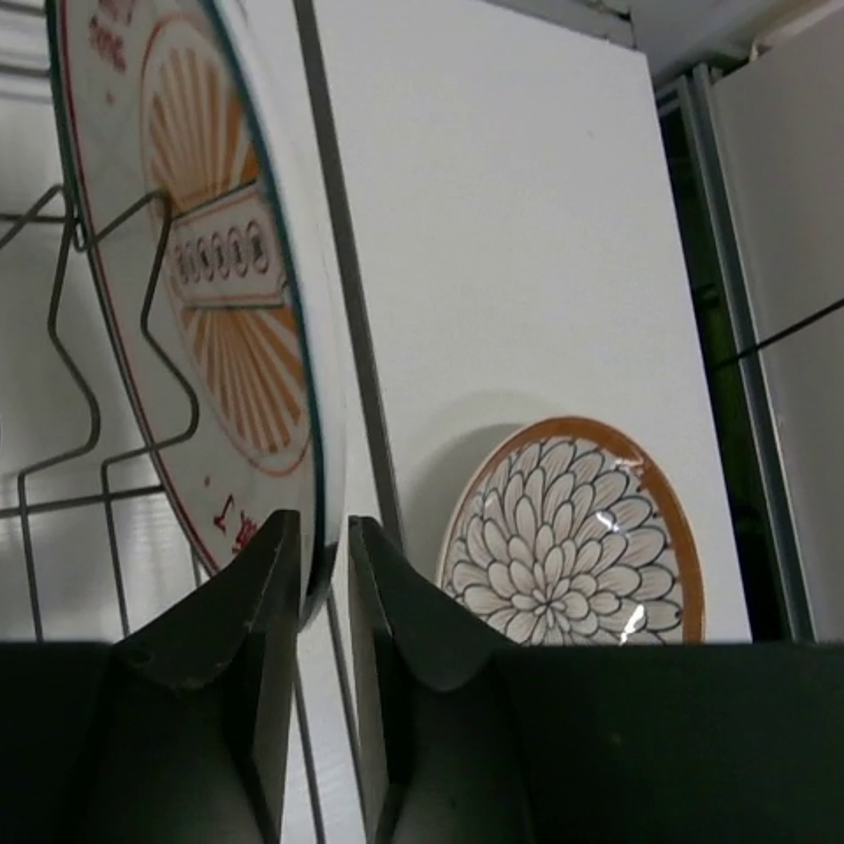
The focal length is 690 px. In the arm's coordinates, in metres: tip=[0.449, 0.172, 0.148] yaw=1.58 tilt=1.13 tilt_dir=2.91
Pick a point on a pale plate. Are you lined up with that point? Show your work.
Pale plate: pixel (568, 549)
Spot straight below the gripper: (200, 548)
Error right in the picture ≈ 0.247 m
Error up in the picture ≈ 0.009 m
Picture right, in the arm's axes = (cos(yaw), sin(yaw)) = (cos(1.58), sin(1.58)) = (-0.009, 1.000)
Picture up, in the arm's axes = (-sin(yaw), cos(yaw)) = (-1.000, -0.009)
Move = error right × picture right + error up × picture up = 0.247 × (-0.009, 1.000) + 0.009 × (-1.000, -0.009) = (-0.011, 0.247) m
Target = tip + move = (0.449, 0.172) + (-0.011, 0.247) = (0.438, 0.419) m
Distance to move = √((-0.011)² + 0.247²) = 0.247 m
Lined up (within 0.02 m)? 0.247 ≥ 0.02, so no
